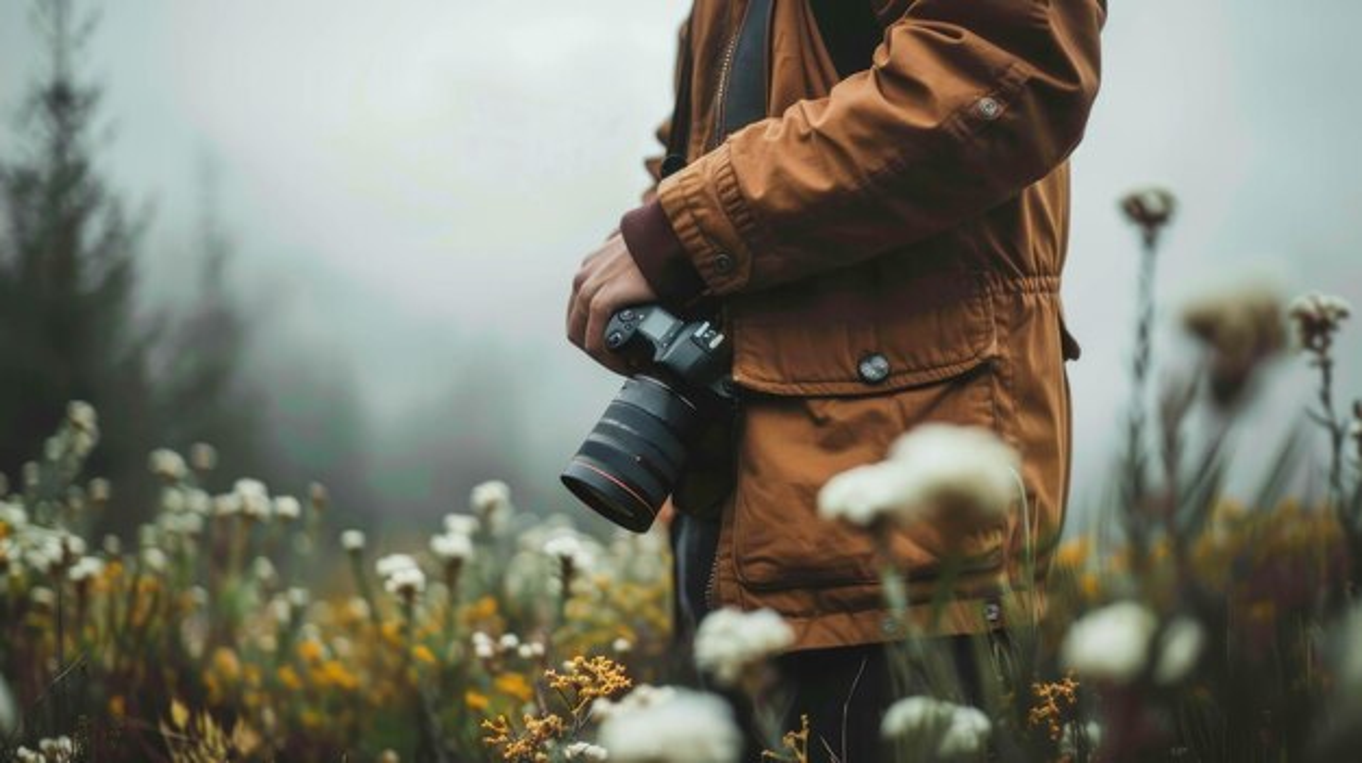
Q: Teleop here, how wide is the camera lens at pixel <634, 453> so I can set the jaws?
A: 7 cm
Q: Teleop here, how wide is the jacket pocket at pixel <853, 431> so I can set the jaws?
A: 22 cm
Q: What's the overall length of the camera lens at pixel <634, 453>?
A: 10 cm
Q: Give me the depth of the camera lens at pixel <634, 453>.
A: 149 cm
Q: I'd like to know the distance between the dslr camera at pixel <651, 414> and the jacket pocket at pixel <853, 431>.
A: 14 cm
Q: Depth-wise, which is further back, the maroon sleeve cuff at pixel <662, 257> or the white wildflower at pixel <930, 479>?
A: The maroon sleeve cuff
